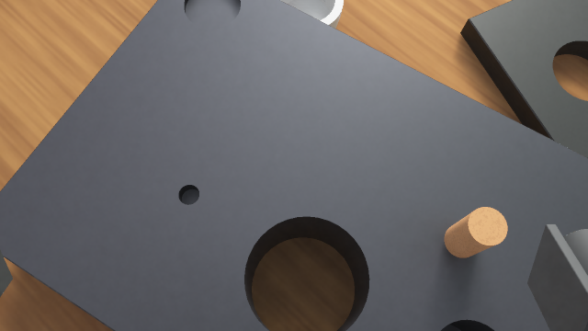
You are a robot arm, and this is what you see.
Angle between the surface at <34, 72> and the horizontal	0°
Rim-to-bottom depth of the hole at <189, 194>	0.6 centimeters
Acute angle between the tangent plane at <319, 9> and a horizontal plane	0°
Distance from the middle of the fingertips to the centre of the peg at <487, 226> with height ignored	6.8 centimeters
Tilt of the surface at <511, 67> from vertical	90°
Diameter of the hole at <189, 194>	0.8 centimeters
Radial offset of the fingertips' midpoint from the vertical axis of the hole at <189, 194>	4.5 centimeters
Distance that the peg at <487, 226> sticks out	2.5 centimeters
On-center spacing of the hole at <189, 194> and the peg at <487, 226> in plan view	9.9 centimeters
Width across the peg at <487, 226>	1.2 centimeters
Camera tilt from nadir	19°
